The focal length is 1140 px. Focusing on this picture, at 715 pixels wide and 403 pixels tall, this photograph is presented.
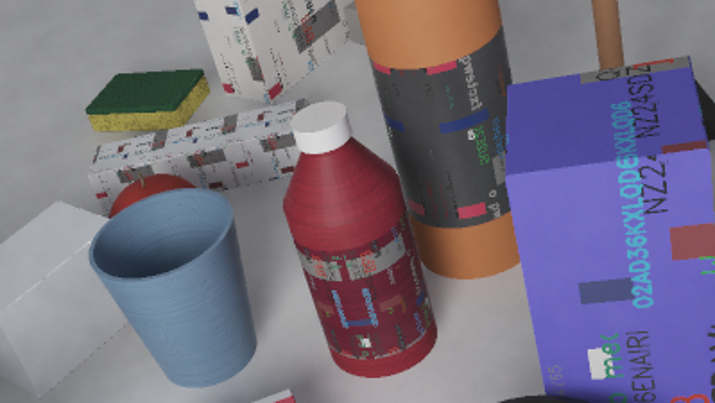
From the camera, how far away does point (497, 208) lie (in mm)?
695

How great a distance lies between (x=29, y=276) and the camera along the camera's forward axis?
2.318 ft

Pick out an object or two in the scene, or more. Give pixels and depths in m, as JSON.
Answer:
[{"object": "sponge", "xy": [147, 101], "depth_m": 0.977}, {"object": "bottle", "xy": [357, 248], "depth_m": 0.613}]

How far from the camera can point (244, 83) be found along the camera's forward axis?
97.6cm

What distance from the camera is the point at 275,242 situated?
802 millimetres

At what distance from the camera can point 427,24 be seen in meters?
0.623

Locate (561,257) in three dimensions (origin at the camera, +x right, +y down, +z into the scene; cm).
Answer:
(8.2, 2.3, 47.7)

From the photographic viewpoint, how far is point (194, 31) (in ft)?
3.720

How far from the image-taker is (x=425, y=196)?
69.4cm

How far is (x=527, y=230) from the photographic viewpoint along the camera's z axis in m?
0.471

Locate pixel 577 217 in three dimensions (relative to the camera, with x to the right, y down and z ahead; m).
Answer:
(0.085, 0.007, 0.465)
